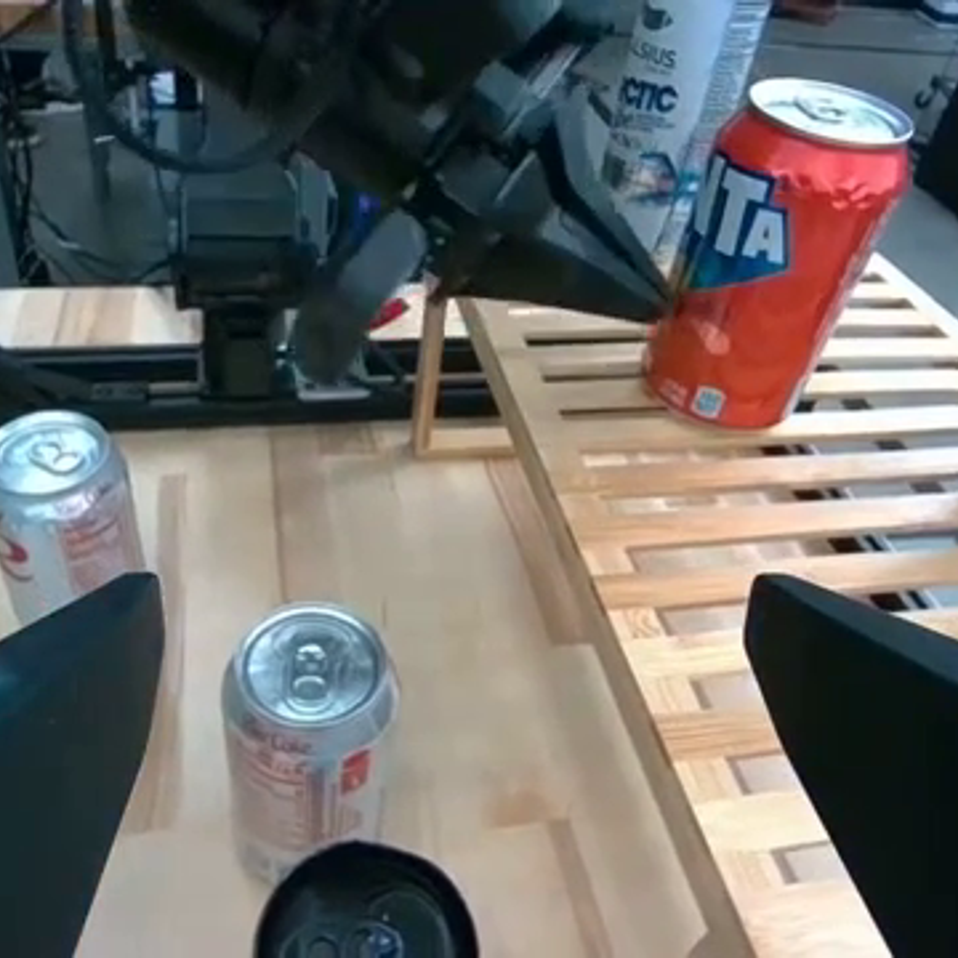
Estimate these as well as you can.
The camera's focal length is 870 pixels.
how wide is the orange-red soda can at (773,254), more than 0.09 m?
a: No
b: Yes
a: No
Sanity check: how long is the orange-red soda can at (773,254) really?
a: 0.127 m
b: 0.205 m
a: 0.127 m
